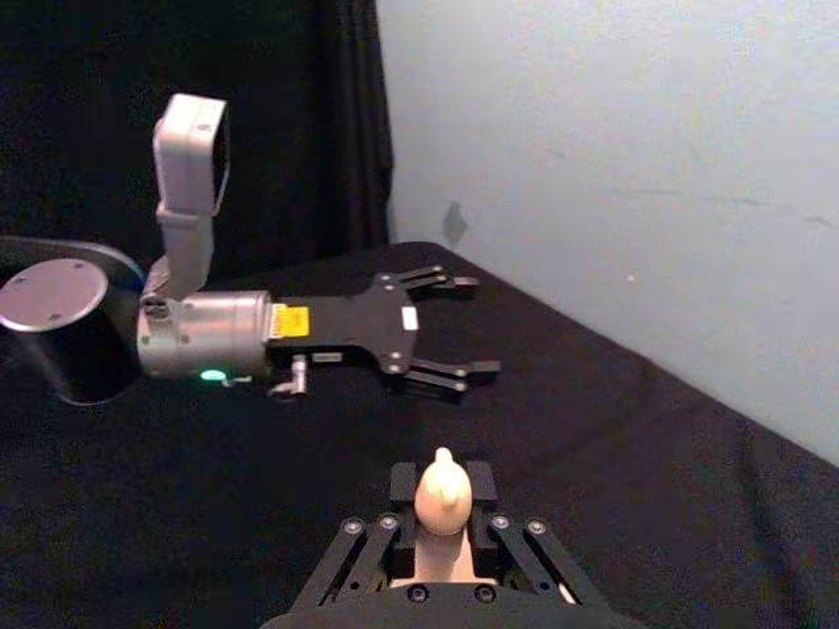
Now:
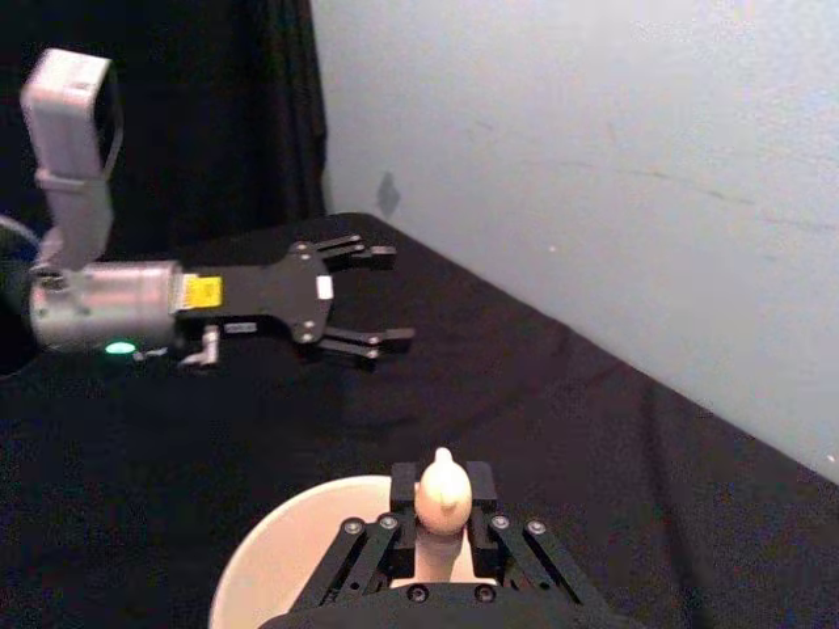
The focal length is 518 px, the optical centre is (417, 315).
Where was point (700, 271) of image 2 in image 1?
[800, 302]
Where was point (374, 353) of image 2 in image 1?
[461, 385]
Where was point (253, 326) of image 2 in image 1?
[339, 356]
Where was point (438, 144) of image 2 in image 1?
[507, 173]
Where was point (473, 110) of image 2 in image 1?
[546, 139]
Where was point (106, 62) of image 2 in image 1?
[224, 103]
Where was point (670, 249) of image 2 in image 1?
[764, 278]
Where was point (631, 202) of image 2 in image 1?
[718, 229]
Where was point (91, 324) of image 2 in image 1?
[189, 351]
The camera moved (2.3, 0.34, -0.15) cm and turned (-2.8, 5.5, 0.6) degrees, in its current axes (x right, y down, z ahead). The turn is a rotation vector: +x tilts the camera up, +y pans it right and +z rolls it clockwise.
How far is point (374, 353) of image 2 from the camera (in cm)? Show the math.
Match in image 1: (461, 385)
Lens distortion: small
Corrected for the turn = (461, 385) rotated by (2.8, -5.5, -0.6) degrees = (412, 359)
Disparity in x = 412 - 374 = 38 px
Pixels from centre = 412 - 417 = -5 px
Depth = (focal length · move right - pixels from centre · move ahead) / disparity = (518 · 2.3 - (-5) · (-0.15)) / 38 = (1191.4 - 0.75) / 38 = 1190.65 / 38 = 31.3 cm
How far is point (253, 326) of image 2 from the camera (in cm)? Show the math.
Match in image 1: (339, 356)
Lens distortion: small
Corrected for the turn = (339, 356) rotated by (2.8, -5.5, -0.6) degrees = (288, 332)
Disparity in x = 288 - 253 = 35 px
Pixels from centre = 288 - 417 = -129 px
Depth = (focal length · move right - pixels from centre · move ahead) / disparity = (518 · 2.3 - (-129) · (-0.15)) / 35 = (1191.4 - 19.35) / 35 = 1172.05 / 35 = 33.5 cm
